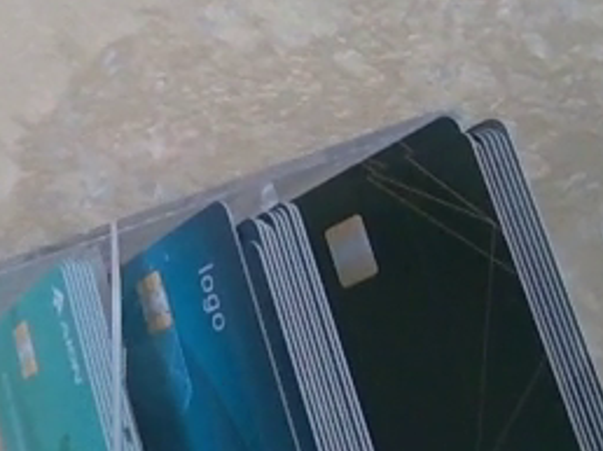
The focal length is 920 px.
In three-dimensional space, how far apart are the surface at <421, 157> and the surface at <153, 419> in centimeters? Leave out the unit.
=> 6.8
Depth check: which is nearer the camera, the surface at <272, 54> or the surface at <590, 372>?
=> surface at <590, 372>
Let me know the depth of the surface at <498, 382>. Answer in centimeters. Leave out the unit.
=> 14.7
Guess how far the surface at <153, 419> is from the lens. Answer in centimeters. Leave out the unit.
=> 17.1
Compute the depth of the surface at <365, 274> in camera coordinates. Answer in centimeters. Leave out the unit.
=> 16.2
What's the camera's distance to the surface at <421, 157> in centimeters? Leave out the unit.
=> 15.6
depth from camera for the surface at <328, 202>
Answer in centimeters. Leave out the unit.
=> 16.8
